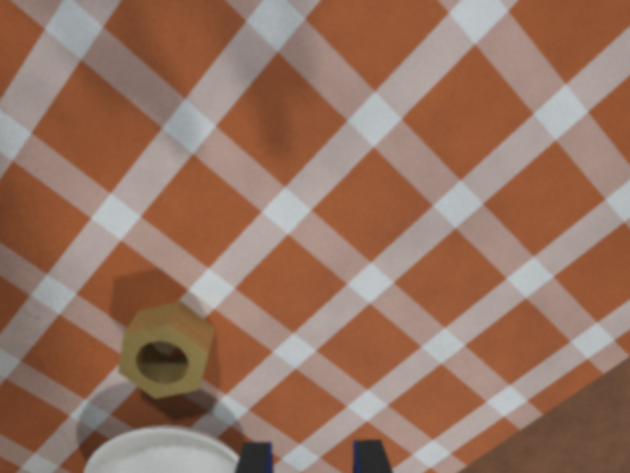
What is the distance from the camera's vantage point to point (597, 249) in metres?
0.21

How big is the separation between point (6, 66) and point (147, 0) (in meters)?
0.06

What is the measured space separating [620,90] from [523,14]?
52 millimetres

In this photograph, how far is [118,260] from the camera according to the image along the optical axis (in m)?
0.21

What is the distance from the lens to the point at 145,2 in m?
0.17

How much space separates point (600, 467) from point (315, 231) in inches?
70.95

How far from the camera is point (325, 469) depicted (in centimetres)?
26.3

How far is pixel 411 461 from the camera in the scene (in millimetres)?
262

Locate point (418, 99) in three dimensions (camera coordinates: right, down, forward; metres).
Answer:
(0.042, -0.055, 0.182)

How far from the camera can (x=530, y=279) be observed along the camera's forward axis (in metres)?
0.22

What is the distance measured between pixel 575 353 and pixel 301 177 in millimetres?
171

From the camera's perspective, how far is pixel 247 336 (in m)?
0.23

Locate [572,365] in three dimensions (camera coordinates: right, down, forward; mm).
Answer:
(136, 68, 237)

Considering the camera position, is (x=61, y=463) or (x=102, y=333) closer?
(x=102, y=333)

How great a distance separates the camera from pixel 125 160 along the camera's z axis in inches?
7.42

